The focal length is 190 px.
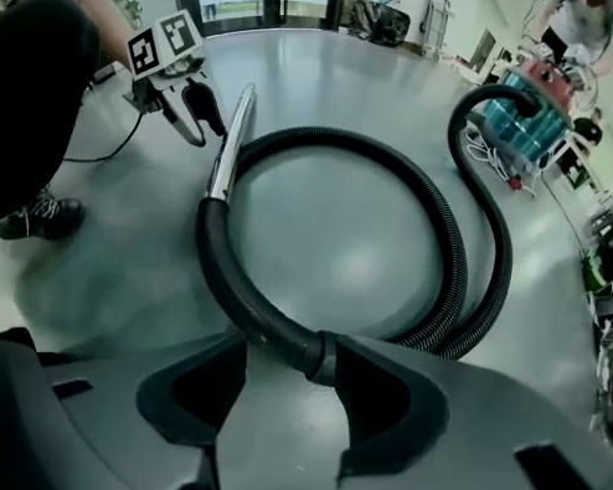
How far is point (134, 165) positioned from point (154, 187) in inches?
4.70

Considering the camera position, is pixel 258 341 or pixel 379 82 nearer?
pixel 258 341

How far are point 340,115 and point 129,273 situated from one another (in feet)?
1.993

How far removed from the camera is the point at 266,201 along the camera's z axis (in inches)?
12.03

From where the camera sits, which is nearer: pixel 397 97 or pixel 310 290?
pixel 310 290

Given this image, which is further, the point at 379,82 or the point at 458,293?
the point at 379,82

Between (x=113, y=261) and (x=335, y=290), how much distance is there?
35.7 centimetres

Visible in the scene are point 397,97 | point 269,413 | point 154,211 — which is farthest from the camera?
point 397,97

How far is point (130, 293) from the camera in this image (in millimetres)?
203

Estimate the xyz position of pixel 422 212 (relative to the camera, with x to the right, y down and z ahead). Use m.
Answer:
(0.234, -0.064, 0.349)

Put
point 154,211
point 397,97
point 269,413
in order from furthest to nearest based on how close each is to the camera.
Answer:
point 397,97 → point 154,211 → point 269,413

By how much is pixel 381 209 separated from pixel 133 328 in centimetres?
44.3

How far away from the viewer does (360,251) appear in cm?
29.0

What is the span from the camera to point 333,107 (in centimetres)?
49.2

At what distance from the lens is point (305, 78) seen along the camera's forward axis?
1.936 ft

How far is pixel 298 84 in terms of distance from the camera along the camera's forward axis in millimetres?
549

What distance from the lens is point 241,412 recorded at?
6.78 inches

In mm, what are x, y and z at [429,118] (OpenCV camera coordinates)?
(490, -486, 589)

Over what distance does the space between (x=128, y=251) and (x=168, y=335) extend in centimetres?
15.8

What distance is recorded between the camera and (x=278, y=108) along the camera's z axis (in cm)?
45.1

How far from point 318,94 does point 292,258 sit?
0.577 m

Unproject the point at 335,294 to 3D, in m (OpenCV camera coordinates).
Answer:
(0.041, 0.068, 0.255)

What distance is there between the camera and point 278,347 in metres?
0.179
